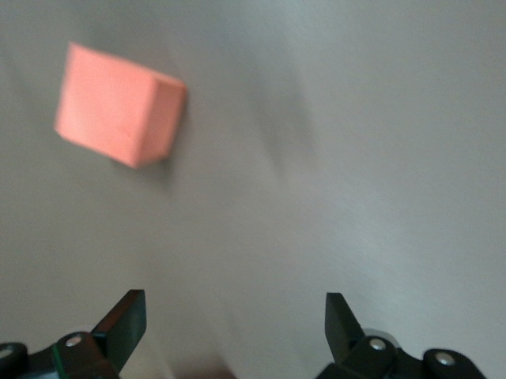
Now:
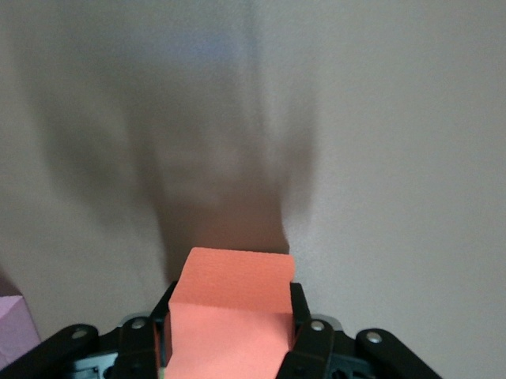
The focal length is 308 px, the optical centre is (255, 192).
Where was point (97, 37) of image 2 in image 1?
[271, 248]
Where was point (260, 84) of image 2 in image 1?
[360, 255]
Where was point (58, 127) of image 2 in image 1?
[254, 292]
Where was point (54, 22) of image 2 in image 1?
[250, 246]
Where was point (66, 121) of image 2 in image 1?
[257, 288]
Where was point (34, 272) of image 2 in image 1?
[244, 367]
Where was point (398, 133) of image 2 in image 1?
[453, 266]
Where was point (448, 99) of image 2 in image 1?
[483, 242]
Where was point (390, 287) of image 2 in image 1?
[477, 362]
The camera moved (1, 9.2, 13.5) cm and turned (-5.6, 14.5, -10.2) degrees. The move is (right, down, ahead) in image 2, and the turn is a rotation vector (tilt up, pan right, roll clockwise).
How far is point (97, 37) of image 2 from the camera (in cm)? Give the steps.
Match in image 1: (271, 248)
Lens distortion: small
With the camera's turn undone = (271, 248) rotated by (5.6, -14.5, 10.2) degrees = (185, 213)
Shift in y = 213 − 37 = 176 px
Pixels from centre = 213 − 192 = 21 px
Depth = (focal length × move down − pixels from centre × move ahead) ÷ shift = (308 × 9.2 − 21 × 13.5) ÷ 176 = (2833.6 − 283.5) ÷ 176 = 2550.1 ÷ 176 = 14.5 cm
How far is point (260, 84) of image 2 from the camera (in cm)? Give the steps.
Match in image 1: (360, 255)
Lens distortion: small
With the camera's turn undone = (360, 255) rotated by (5.6, -14.5, 10.2) degrees = (268, 232)
Shift in y = 232 − 84 = 148 px
Pixels from centre = 232 − 192 = 40 px
Depth = (focal length × move down − pixels from centre × move ahead) ÷ shift = (308 × 9.2 − 40 × 13.5) ÷ 148 = (2833.6 − 540) ÷ 148 = 2293.6 ÷ 148 = 15.5 cm
